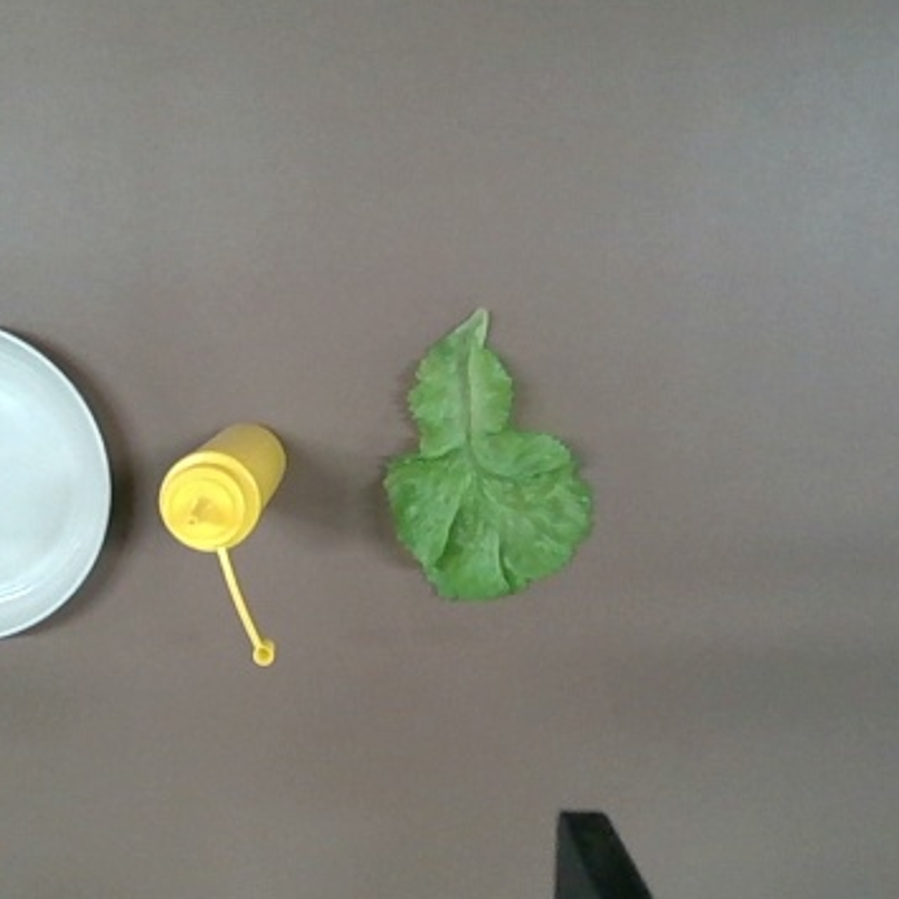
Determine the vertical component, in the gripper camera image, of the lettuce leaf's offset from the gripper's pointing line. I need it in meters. 0.014 up
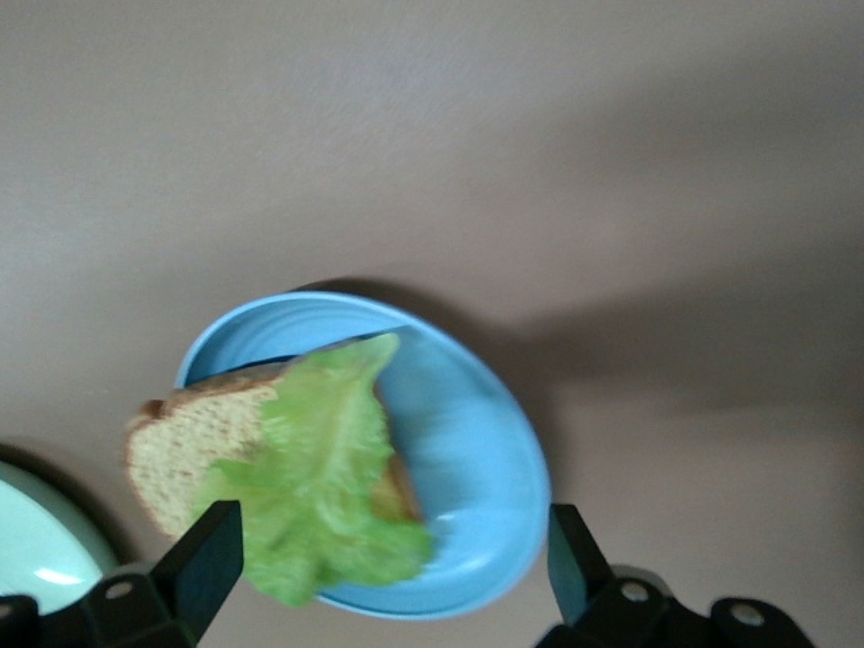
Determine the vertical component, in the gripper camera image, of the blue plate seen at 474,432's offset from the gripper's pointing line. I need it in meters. 0.001 up
